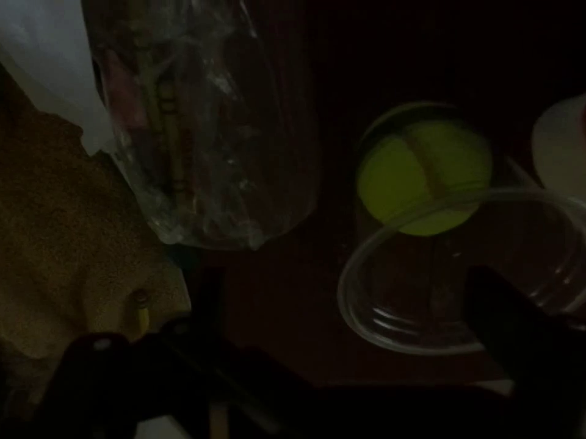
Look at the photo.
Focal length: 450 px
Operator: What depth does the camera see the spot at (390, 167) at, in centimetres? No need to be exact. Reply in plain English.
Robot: Measured from the camera, the spot at (390, 167) is 20 centimetres away.
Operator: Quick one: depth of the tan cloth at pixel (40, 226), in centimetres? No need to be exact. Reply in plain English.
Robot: The z-distance from the camera to the tan cloth at pixel (40, 226) is 28 centimetres.
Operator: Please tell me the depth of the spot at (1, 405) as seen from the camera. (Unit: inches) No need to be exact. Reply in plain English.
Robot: The camera is separated from the spot at (1, 405) by 14 inches.
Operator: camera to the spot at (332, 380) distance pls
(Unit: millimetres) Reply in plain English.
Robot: The estimated depth of the spot at (332, 380) from the camera is 440 millimetres.
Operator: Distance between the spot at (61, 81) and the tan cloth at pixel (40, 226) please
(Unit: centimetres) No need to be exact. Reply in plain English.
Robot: A string stretched from the spot at (61, 81) to the tan cloth at pixel (40, 226) would measure 14 centimetres.
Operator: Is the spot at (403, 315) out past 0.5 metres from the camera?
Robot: no
